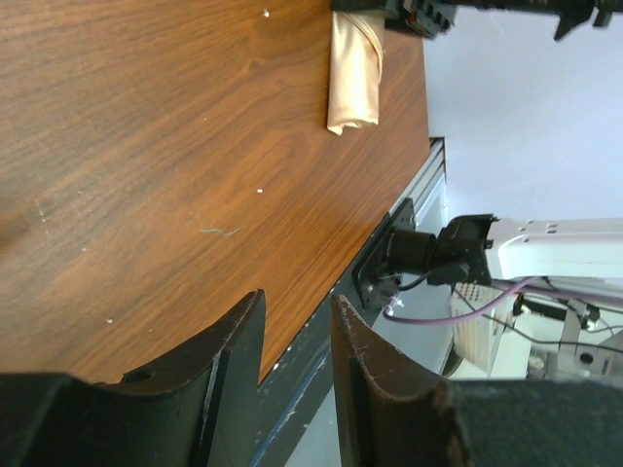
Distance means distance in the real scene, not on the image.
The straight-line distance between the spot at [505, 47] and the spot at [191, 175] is 56.3cm.
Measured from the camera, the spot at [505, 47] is 58.7cm away.
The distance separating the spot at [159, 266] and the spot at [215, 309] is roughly 6.5cm.
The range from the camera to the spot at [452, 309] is 93.7cm.
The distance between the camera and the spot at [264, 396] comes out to 36.1cm.
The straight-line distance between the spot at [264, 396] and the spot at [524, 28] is 62.2cm.
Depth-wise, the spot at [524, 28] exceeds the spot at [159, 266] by 31.4cm.
